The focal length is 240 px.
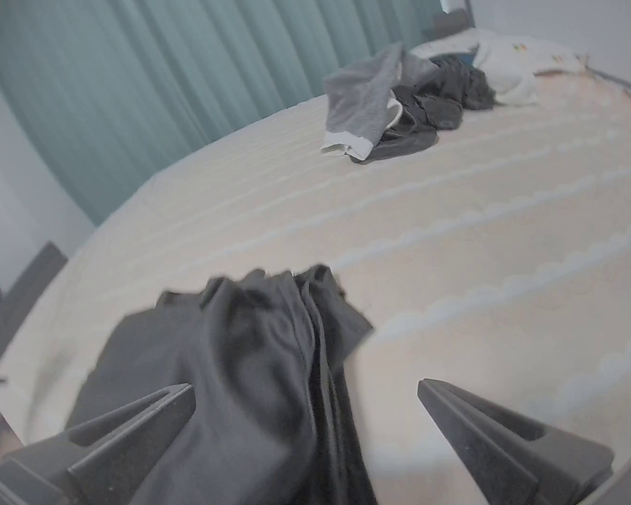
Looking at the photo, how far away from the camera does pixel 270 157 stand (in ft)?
1.778

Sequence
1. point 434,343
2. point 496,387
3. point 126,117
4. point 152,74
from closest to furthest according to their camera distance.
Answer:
point 496,387
point 434,343
point 152,74
point 126,117

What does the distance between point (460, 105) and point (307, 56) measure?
128.1 cm

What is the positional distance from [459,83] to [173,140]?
5.904ft

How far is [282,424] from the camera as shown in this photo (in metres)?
0.117

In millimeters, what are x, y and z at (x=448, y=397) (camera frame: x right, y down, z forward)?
(49, 51, 74)

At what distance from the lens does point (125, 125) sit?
139.0cm

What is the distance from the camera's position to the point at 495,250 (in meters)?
0.165

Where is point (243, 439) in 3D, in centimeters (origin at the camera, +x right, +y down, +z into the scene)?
(-4.0, 10.6, 11.3)

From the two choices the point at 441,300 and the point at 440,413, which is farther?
the point at 441,300

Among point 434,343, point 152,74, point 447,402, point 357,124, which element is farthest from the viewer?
point 152,74

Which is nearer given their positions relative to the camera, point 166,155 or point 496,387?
point 496,387

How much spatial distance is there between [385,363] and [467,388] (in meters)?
0.050

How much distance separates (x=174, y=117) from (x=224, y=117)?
1.216ft

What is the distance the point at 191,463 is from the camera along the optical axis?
11.0 cm

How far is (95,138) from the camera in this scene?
1.406 metres

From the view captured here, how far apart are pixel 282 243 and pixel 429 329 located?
17.6 cm

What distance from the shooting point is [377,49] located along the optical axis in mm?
1198

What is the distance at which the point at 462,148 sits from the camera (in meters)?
0.289

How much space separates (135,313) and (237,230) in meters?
0.175

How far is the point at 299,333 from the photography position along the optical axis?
6.10 inches

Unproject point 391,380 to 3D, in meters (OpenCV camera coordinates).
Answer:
(0.045, 0.074, 0.130)

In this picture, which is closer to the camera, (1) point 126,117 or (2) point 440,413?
(2) point 440,413
